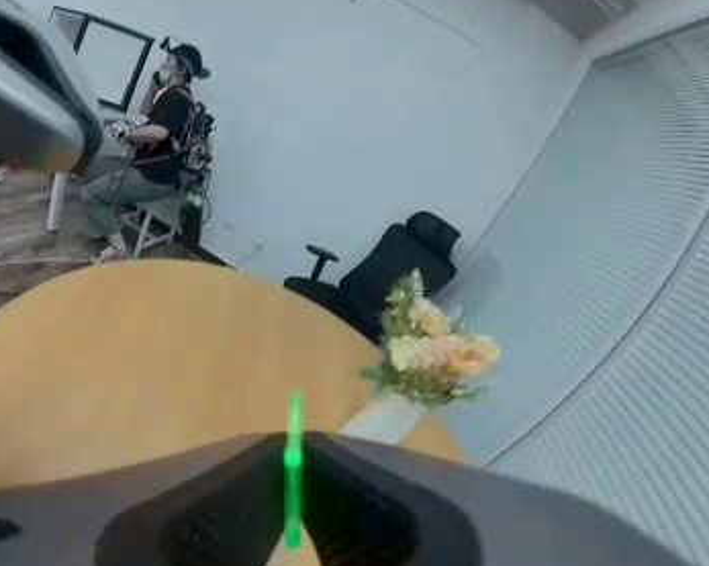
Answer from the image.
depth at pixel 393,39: 159.9 centimetres.
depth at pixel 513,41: 154.8 centimetres.
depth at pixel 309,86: 172.2 centimetres.
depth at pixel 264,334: 66.6 centimetres.
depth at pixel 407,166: 185.2 centimetres.
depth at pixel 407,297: 46.3 centimetres.
